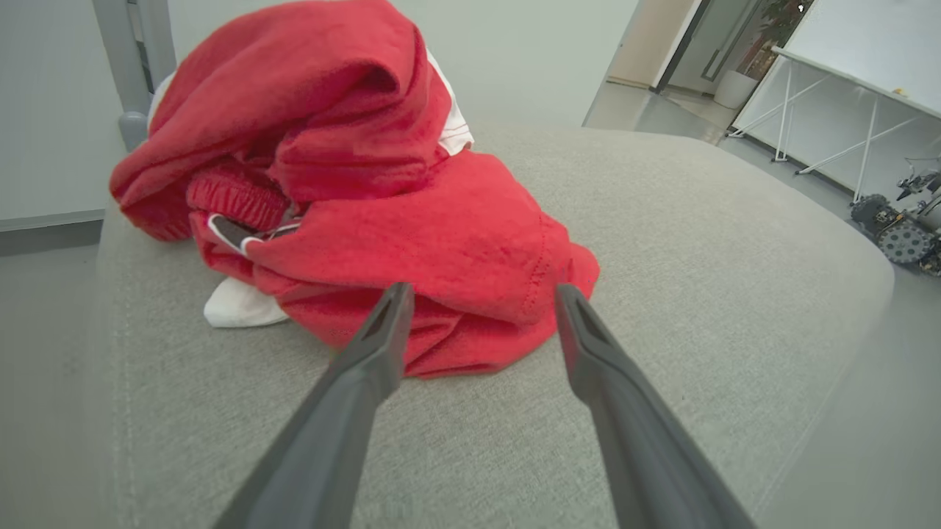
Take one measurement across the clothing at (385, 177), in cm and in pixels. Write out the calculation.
Actual size ~ 13.3 cm
Edge pixels: (296, 320), (445, 83)
Size in the image = sqrt((445 - 296)**2 + (320 - 83)**2) = 280 px
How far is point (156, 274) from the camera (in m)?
0.21
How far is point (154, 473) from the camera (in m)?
0.15
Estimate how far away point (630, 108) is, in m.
3.04
